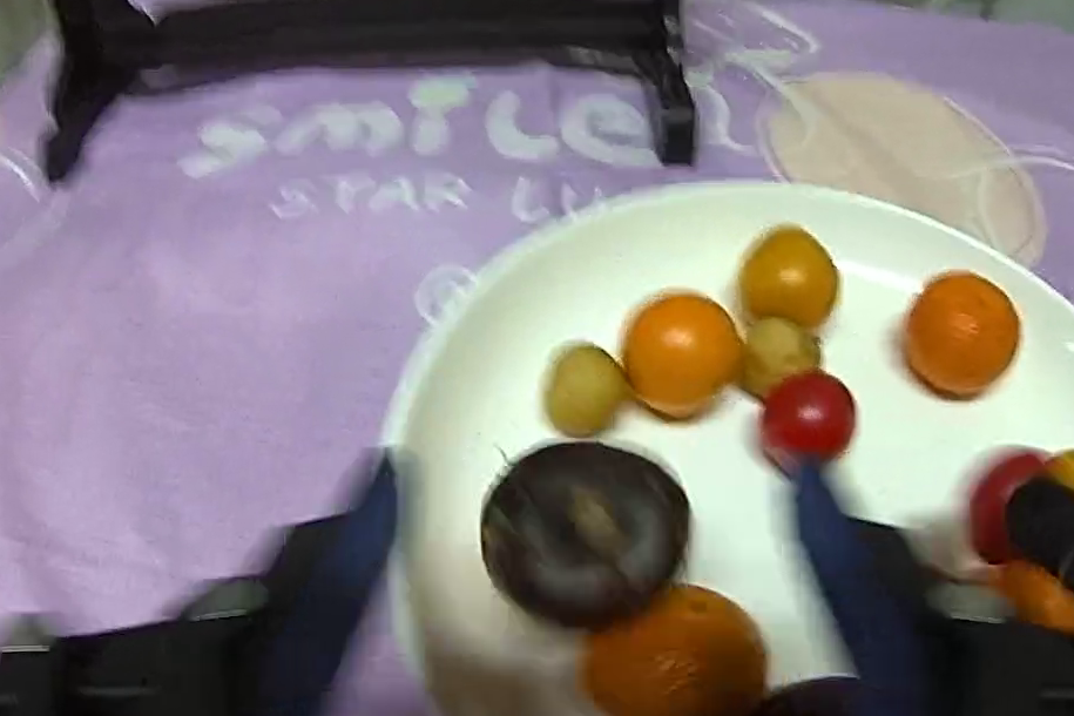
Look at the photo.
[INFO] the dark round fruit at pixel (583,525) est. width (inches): 1.8
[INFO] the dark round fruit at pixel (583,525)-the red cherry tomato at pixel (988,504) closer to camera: dark round fruit
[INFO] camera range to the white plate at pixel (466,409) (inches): 8.2
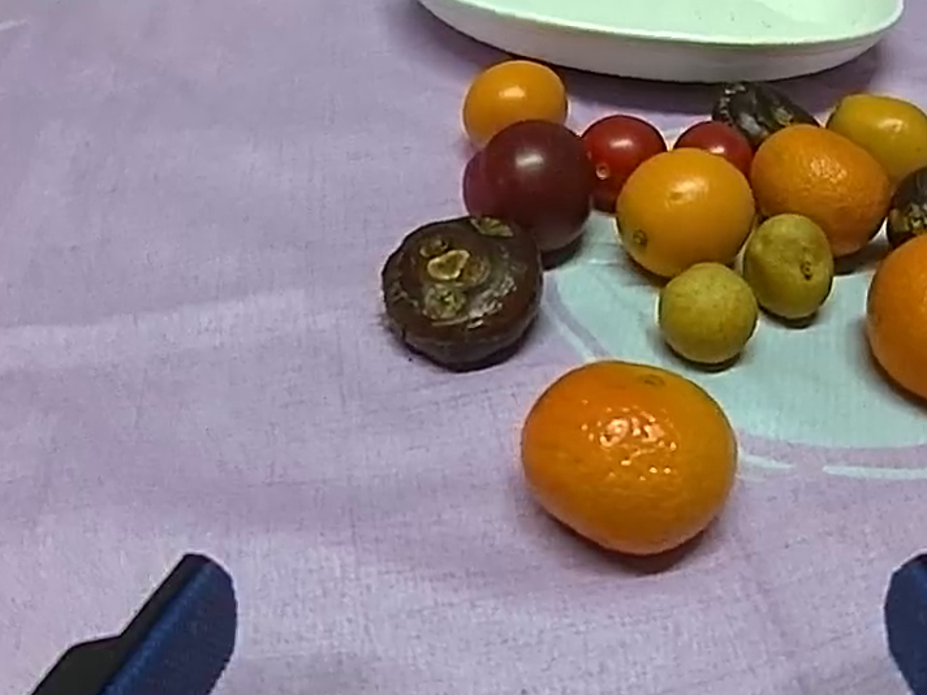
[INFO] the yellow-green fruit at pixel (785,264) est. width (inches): 1.0
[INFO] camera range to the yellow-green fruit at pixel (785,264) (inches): 8.3
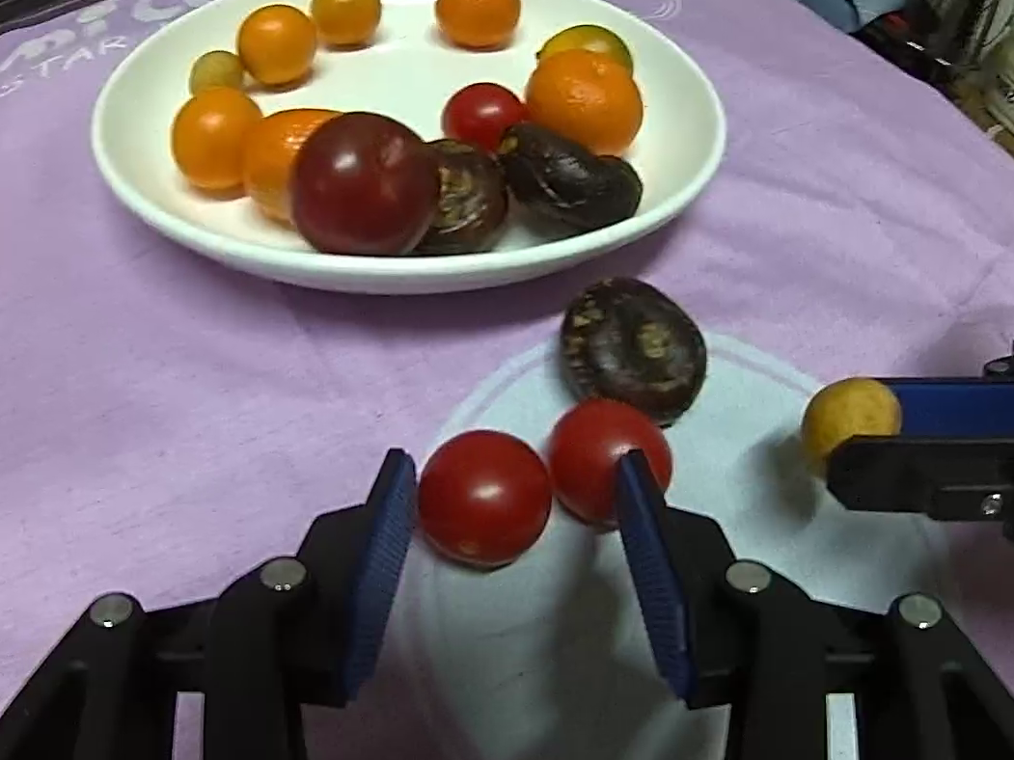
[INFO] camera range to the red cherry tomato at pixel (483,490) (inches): 4.7
